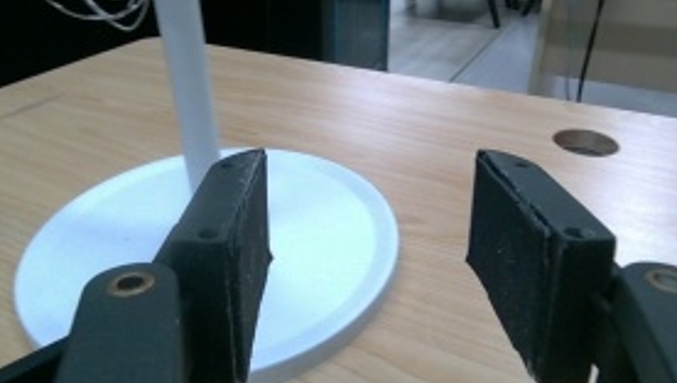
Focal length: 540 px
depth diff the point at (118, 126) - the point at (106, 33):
-93.9 cm
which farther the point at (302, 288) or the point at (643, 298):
the point at (302, 288)
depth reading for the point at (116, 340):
6.0 cm
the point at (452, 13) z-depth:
345.2 cm
